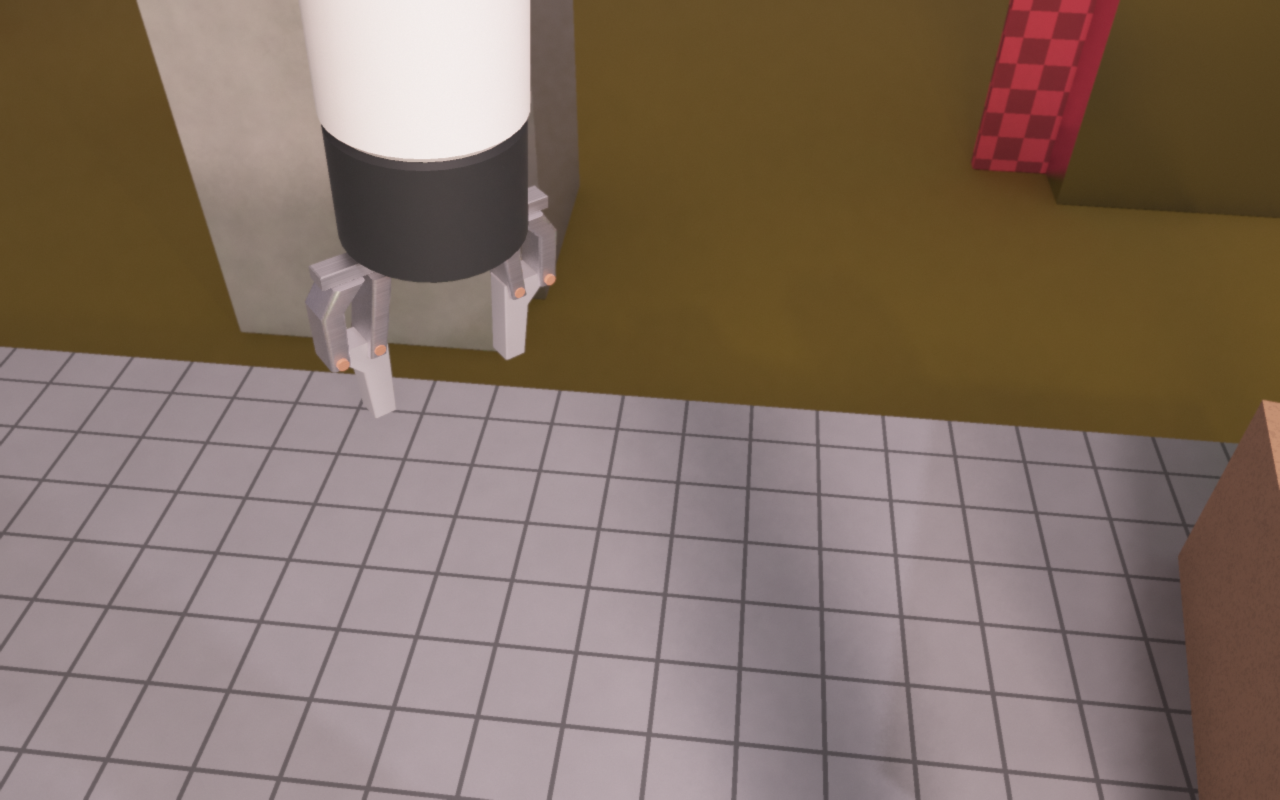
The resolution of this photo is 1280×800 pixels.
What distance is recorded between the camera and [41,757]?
503mm

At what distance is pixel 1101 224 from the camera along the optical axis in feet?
6.736

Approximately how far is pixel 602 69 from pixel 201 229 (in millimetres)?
1043

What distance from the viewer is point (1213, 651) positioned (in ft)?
1.681

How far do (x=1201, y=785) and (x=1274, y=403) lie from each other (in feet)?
0.616

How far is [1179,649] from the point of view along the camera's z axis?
553 mm

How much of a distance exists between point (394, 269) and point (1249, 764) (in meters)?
0.404

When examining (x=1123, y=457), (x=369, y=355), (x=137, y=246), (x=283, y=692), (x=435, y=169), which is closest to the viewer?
(x=435, y=169)

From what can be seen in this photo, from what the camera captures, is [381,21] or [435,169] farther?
[435,169]

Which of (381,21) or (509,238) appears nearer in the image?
(381,21)

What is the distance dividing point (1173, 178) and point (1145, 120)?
0.484ft

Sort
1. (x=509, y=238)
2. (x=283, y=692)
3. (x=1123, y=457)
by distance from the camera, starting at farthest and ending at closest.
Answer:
(x=1123, y=457), (x=283, y=692), (x=509, y=238)

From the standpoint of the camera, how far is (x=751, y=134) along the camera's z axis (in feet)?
7.606

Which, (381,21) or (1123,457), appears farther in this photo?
(1123,457)

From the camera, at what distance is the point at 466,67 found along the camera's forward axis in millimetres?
310

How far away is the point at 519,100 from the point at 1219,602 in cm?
42.2

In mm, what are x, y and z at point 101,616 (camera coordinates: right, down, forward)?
(-290, 117, 564)

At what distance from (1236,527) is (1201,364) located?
54.32 inches

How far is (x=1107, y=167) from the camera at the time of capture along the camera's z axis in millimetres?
2039

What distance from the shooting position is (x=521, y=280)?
419 millimetres

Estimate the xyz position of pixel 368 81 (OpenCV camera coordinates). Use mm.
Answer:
(-80, -94, 309)

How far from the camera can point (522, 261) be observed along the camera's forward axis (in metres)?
0.432

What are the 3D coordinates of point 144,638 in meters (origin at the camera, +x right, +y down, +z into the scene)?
(-0.262, 0.126, 0.554)
